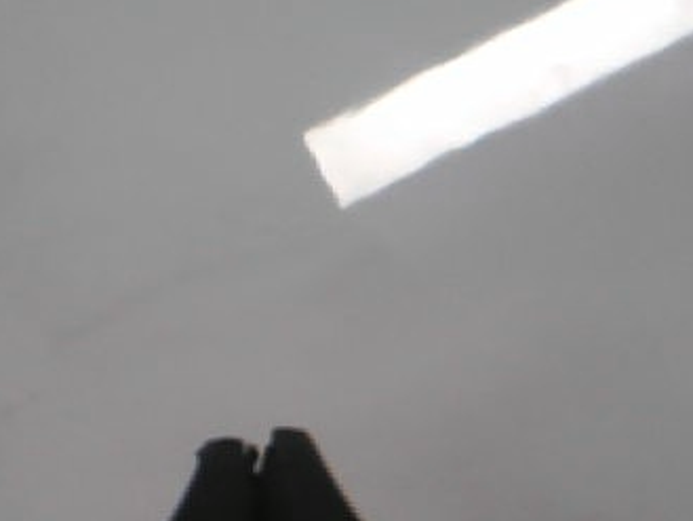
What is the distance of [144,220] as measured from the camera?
0.29 metres

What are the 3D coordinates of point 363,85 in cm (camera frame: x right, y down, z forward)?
(0.5, -4.7, 27.9)

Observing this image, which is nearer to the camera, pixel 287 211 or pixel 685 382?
pixel 685 382

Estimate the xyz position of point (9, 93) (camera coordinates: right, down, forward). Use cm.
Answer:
(-10.5, -5.2, 31.4)

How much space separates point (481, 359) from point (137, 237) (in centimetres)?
10.4

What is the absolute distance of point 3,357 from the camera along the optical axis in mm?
297

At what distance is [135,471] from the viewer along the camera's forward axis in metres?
0.28

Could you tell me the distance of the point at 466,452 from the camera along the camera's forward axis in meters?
0.25

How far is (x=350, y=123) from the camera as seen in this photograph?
278 millimetres

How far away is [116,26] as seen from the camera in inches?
12.10

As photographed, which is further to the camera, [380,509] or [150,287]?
[150,287]

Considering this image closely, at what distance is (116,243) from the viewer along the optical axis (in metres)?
0.29

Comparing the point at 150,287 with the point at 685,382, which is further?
the point at 150,287

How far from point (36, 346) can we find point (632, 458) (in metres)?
0.16

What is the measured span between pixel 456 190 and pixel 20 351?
0.13m

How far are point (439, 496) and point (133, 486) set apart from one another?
0.08m

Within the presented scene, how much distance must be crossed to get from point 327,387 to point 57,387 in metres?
0.08

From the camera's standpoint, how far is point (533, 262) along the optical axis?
25.6 cm

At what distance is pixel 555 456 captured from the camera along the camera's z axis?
0.25 m

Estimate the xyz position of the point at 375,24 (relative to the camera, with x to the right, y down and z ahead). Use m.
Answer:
(0.008, -0.064, 0.281)
